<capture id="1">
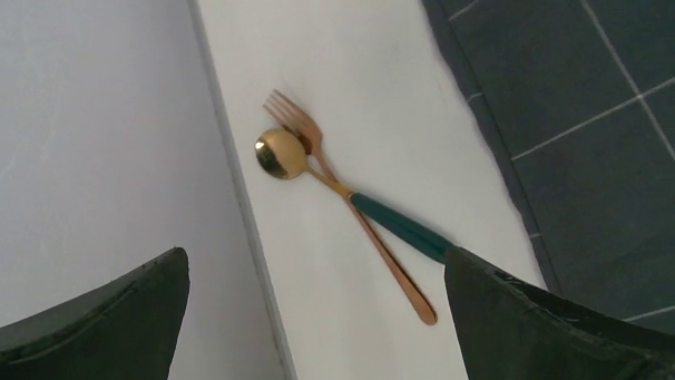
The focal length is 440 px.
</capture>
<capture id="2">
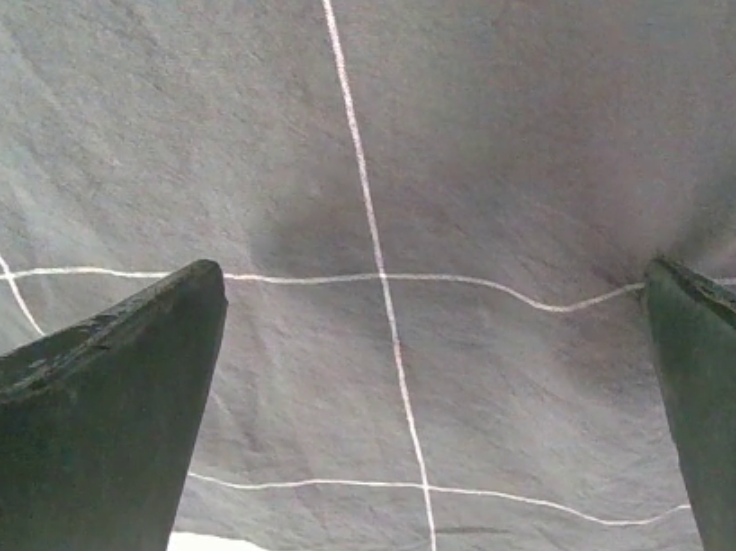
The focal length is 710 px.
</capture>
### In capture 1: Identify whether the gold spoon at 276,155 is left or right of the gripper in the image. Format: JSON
{"value": "left"}

